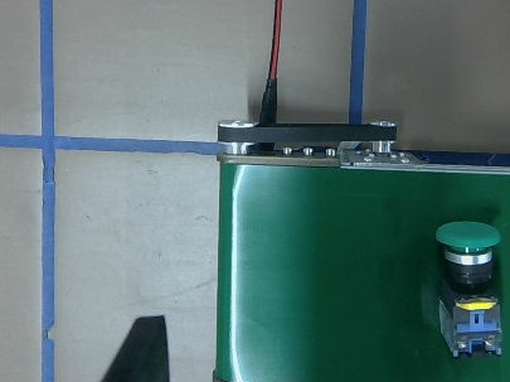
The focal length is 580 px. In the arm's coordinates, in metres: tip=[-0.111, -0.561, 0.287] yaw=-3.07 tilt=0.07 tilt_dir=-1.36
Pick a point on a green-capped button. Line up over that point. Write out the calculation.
Green-capped button: at (464, 236)
Spot straight below the gripper: (320, 188)
Gap right in the picture ≈ 0.089 m
Gap up in the picture ≈ -0.029 m
Picture right, in the arm's axes = (cos(yaw), sin(yaw)) = (cos(-3.07), sin(-3.07)) = (-0.997, -0.072)
Picture up, in the arm's axes = (-sin(yaw), cos(yaw)) = (0.072, -0.997)
Move = gap right × picture right + gap up × picture up = 0.089 × (-0.997, -0.072) + (-0.029) × (0.072, -0.997) = (-0.091, 0.023) m
New position = tip + move = (-0.111, -0.561) + (-0.091, 0.023) = (-0.202, -0.538) m
Length of the move = √((-0.091)² + 0.023²) = 0.094 m
Lined up before the move (within 0.02 m)? 0.094 ≥ 0.02, so no
